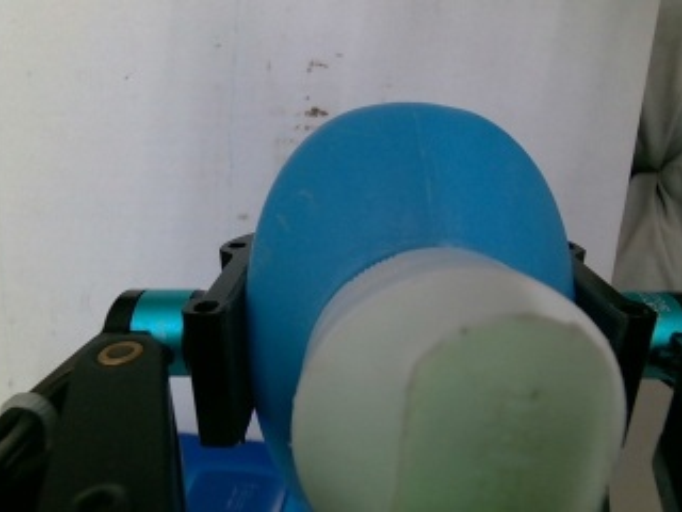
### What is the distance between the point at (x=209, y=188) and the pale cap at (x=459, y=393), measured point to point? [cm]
Approximately 32.6 centimetres.

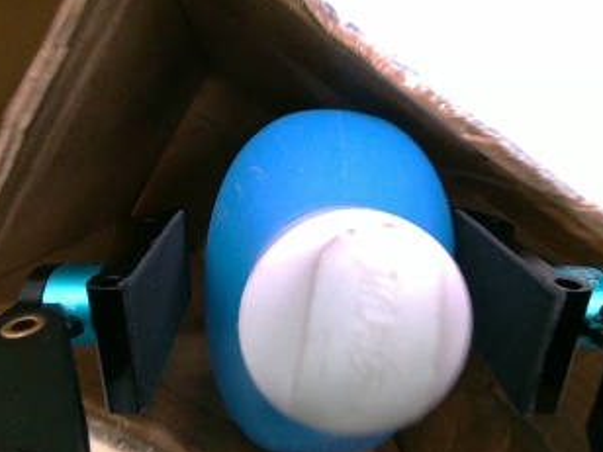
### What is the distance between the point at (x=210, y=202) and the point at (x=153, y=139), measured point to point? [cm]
Approximately 5.9 centimetres.

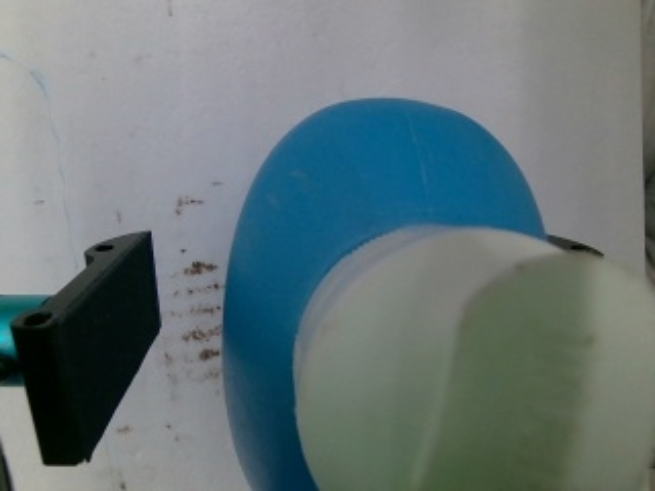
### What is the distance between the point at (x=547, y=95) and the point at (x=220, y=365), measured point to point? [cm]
Approximately 22.1 centimetres.

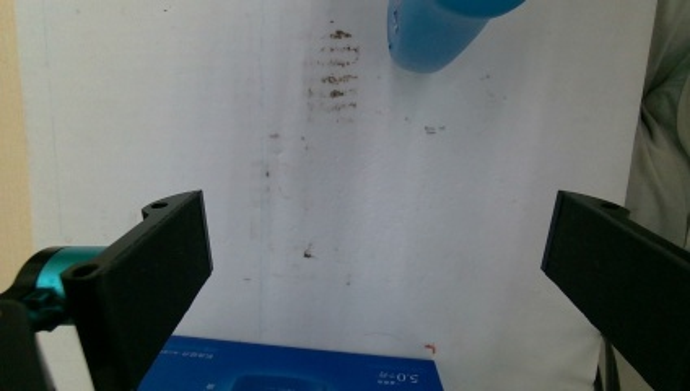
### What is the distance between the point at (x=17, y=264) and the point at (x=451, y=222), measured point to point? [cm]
Approximately 38.5 centimetres.

